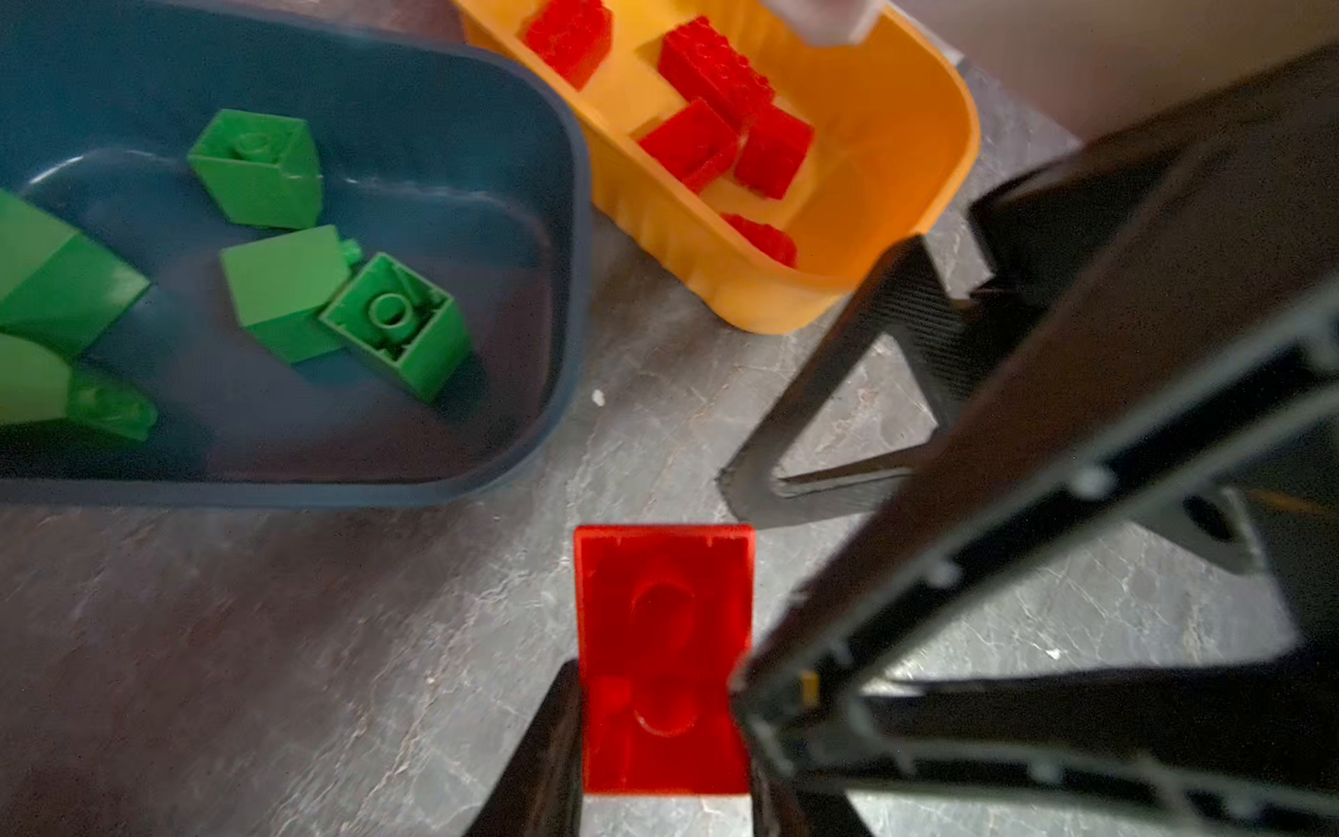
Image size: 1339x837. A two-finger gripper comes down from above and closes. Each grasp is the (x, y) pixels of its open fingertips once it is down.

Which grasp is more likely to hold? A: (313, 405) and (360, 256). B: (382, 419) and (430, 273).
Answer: B

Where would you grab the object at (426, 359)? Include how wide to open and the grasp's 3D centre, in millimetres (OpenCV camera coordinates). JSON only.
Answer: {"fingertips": [[377, 414], [449, 280]], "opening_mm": 61, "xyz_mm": [-104, -28, 196]}

